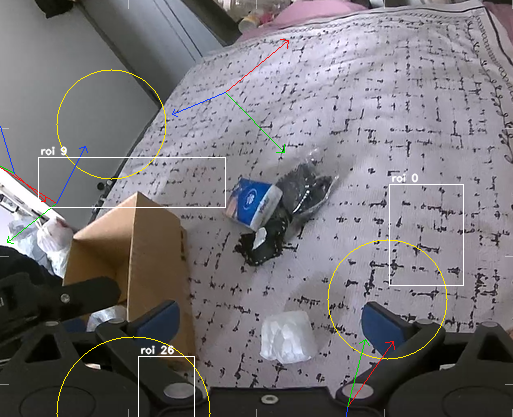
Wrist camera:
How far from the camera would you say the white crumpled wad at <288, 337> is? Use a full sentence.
The range from the camera to the white crumpled wad at <288, 337> is 0.220 meters.

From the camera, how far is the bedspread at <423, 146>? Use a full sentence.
The bedspread at <423, 146> sits 0.290 meters from the camera.

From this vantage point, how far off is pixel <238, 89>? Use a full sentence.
Measured from the camera, pixel <238, 89> is 0.563 meters away.

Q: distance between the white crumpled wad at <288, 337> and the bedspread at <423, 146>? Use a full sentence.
The bedspread at <423, 146> lies at a distance from the white crumpled wad at <288, 337> of about 0.241 meters.

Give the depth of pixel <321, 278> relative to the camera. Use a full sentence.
Along the camera's viewing axis, pixel <321, 278> is 0.264 meters out.

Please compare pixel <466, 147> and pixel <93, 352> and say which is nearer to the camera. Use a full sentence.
Of pixel <466, 147> and pixel <93, 352>, the camera is closer to pixel <93, 352>.

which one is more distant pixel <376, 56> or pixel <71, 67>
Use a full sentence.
In terms of distance to the camera, between pixel <376, 56> and pixel <71, 67> the larger belongs to pixel <71, 67>.

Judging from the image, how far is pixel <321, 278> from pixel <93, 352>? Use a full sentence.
The distance from pixel <321, 278> to pixel <93, 352> is 0.221 meters.

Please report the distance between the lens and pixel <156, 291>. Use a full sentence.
The range from the camera to pixel <156, 291> is 0.282 meters.

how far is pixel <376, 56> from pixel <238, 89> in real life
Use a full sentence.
The straight-line distance between pixel <238, 89> and pixel <376, 56> is 0.267 meters.

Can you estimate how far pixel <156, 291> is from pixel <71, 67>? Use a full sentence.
The straight-line distance between pixel <71, 67> and pixel <156, 291> is 1.503 meters.

